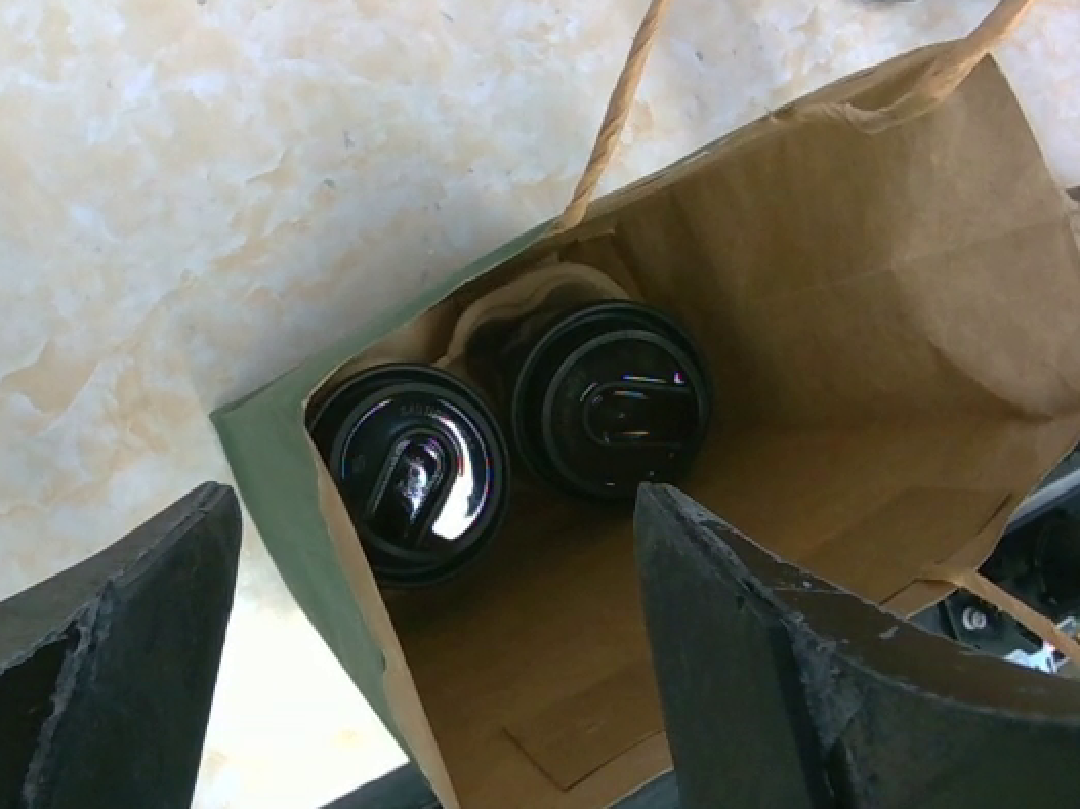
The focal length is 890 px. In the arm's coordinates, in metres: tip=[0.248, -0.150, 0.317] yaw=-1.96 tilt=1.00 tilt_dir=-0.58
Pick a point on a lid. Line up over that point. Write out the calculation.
Lid: pixel (404, 433)
Spot straight below the gripper: (261, 486)
Gap right in the image ~ 0.043 m
Gap up in the image ~ 0.021 m
Image right, in the arm's axes = (cos(yaw), sin(yaw)) = (cos(-1.96), sin(-1.96)) = (-0.379, -0.925)
Image up, in the arm's axes = (-sin(yaw), cos(yaw)) = (0.925, -0.379)
Move = gap right * image right + gap up * image up = 0.043 * (-0.379, -0.925) + 0.021 * (0.925, -0.379) = (0.003, -0.048) m
Goal = tip + move = (0.248, -0.150) + (0.003, -0.048) = (0.251, -0.198) m
Distance to move = sqrt(0.003**2 + (-0.048)**2) = 0.048 m
Lined up to begin with (within 0.02 m)? 0.048 >= 0.02, so no
